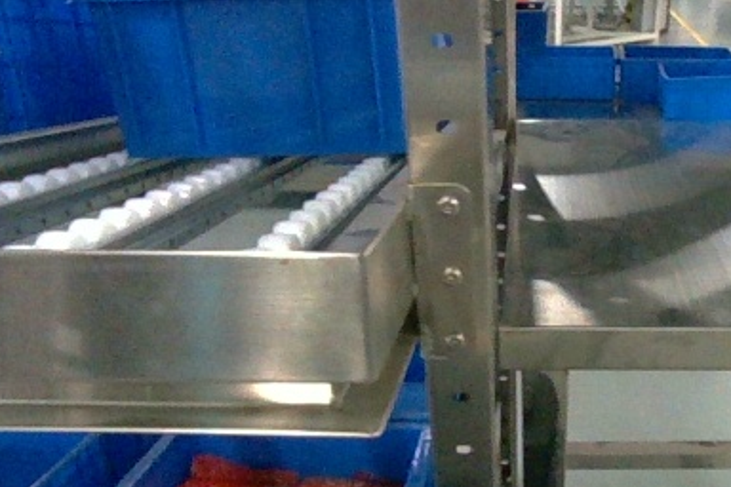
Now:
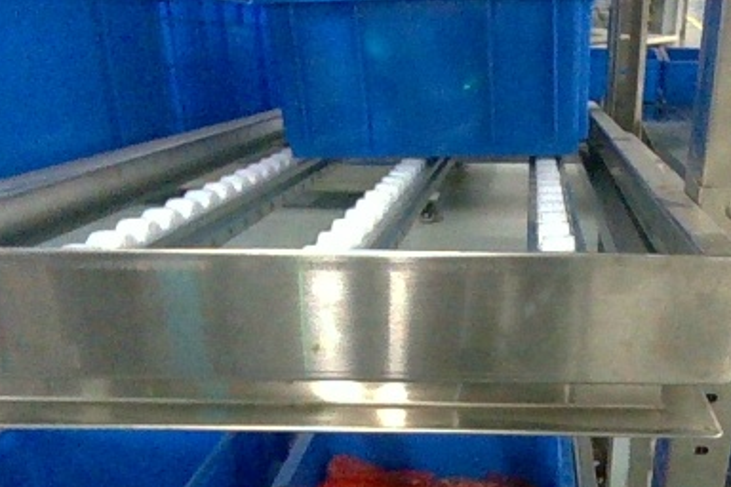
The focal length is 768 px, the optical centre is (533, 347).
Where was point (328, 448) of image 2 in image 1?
[189, 448]
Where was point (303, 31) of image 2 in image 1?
[126, 30]
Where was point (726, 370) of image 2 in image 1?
[358, 368]
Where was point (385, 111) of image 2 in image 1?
[214, 110]
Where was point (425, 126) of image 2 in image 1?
[255, 125]
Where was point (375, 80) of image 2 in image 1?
[201, 80]
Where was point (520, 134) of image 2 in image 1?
[350, 132]
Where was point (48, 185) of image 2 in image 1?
out of view
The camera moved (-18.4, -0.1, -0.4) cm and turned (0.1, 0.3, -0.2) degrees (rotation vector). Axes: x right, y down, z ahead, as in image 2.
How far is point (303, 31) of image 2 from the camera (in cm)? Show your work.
Match in image 1: (126, 30)
Lens distortion: small
With the camera's turn undone = (126, 30) rotated by (-0.1, -0.3, 0.2) degrees = (122, 29)
Shift in x = 122 - 303 = -181 px
Pixels from centre = 122 - 533 = -411 px
Depth = (focal length * move right - pixels from centre * move ahead) / shift = (768 * (-18.4) - (-411) * (-0.4)) / (-181) = (-14131.2 - 164.4) / (-181) = -14295.6 / (-181) = 79.0 cm
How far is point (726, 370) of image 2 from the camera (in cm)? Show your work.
Match in image 1: (358, 368)
Lens distortion: small
With the camera's turn undone = (358, 368) rotated by (-0.1, -0.3, 0.2) degrees = (354, 369)
Shift in x = 354 - 726 = -372 px
Pixels from centre = 354 - 533 = -179 px
Depth = (focal length * move right - pixels from centre * move ahead) / shift = (768 * (-18.4) - (-179) * (-0.4)) / (-372) = (-14131.2 - 71.6) / (-372) = -14202.8 / (-372) = 38.2 cm
